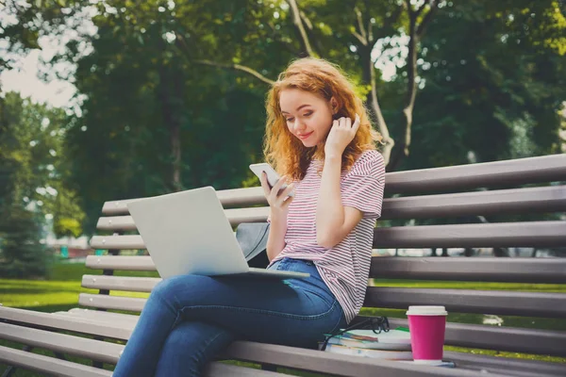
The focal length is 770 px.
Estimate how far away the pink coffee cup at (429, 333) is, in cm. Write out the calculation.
Edge pixels: (426, 305), (426, 361)
Actual size: about 17.6 cm
Size in the image = 361 - 305 = 56 px
Depth = focal length * actual size / size in the image = 770 * 17.6 / 56 = 242.0 cm
